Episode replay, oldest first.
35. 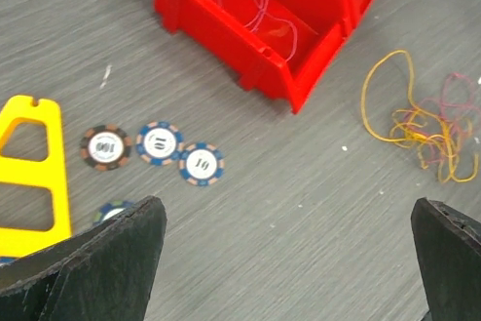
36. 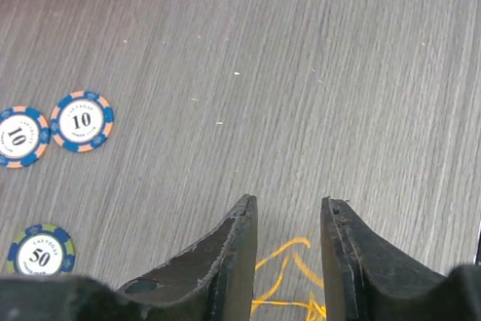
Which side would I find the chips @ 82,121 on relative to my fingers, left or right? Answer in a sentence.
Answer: The answer is left.
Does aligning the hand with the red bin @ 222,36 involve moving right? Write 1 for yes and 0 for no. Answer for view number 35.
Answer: 0
